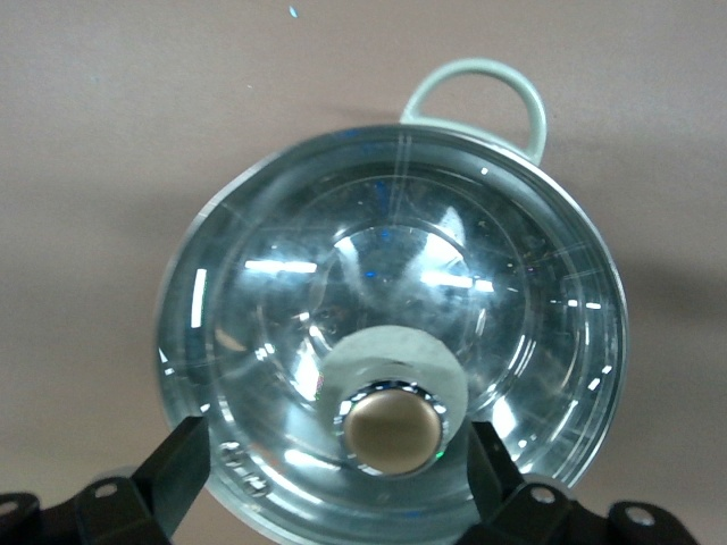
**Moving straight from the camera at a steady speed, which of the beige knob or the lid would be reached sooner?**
the beige knob

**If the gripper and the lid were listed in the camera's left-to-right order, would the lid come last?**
yes

